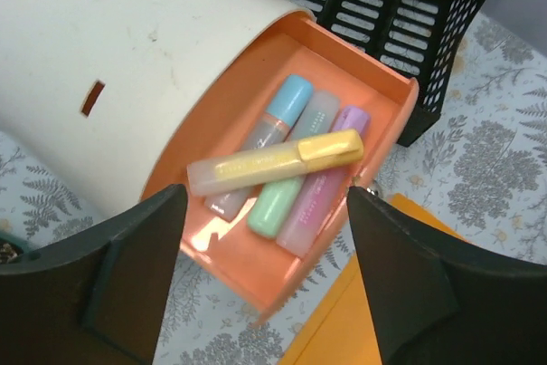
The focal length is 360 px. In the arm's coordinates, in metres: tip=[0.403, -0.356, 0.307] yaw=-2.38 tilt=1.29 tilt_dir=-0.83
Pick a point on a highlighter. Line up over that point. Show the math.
Highlighter: at (273, 204)
Going straight down, the gripper lands at: (260, 233)
Error right in the image ≈ 0.008 m
Error up in the image ≈ 0.019 m
Image right, in the arm's axes = (cos(yaw), sin(yaw)) = (cos(-2.38), sin(-2.38)) = (-0.724, -0.690)
Image up, in the arm's axes = (-sin(yaw), cos(yaw)) = (0.690, -0.724)
Move = error right × image right + error up × image up = 0.008 × (-0.724, -0.690) + 0.019 × (0.690, -0.724) = (0.007, -0.019) m
Target = tip + move = (0.403, -0.356) + (0.007, -0.019) = (0.410, -0.375) m
Length of the move = √(0.007² + (-0.019)²) = 0.02025 m
Lined up to begin with (within 0.02 m)? 0.02025 ≥ 0.02, so no
